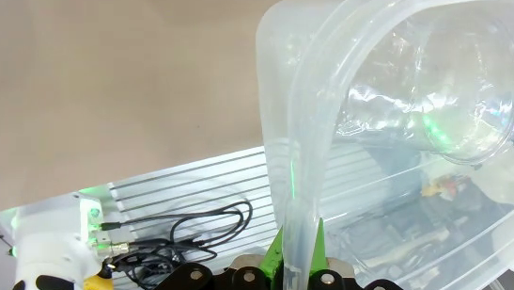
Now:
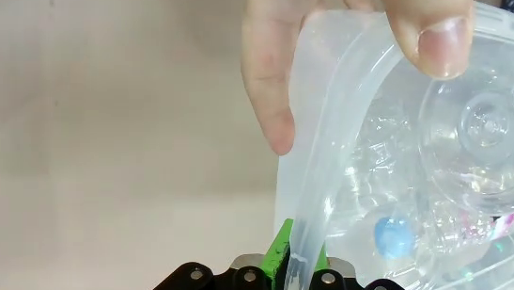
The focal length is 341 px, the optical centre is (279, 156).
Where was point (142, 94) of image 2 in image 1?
out of view
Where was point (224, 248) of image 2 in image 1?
[248, 7]
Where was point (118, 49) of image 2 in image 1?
out of view
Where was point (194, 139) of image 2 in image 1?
out of view
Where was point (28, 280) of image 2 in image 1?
[4, 104]
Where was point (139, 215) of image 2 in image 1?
out of view
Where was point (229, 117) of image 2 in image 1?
out of view
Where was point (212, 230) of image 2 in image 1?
out of view
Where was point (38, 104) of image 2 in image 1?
out of view
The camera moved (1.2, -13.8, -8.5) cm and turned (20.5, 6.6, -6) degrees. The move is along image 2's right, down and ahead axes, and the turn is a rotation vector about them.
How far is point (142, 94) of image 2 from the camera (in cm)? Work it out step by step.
Same point in image 1: out of view, so can't triangulate
Depth ≈ 28.9 cm
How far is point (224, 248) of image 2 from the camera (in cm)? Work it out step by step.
Same point in image 1: (248, 7)
Lens distortion: too large to triangulate
Depth ≈ 39.4 cm
